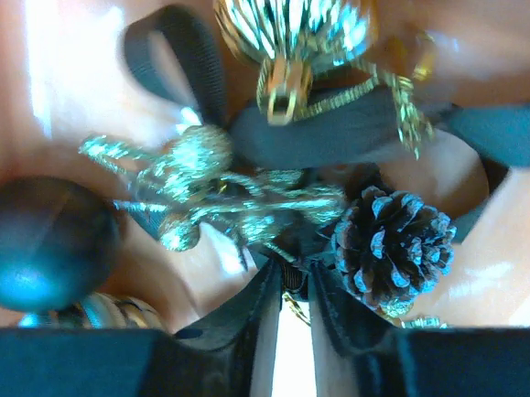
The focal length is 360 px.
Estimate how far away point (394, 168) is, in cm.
12.7
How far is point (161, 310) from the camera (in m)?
0.173
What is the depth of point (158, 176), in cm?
10.8
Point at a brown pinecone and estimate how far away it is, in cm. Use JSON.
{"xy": [391, 240], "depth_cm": 11.2}
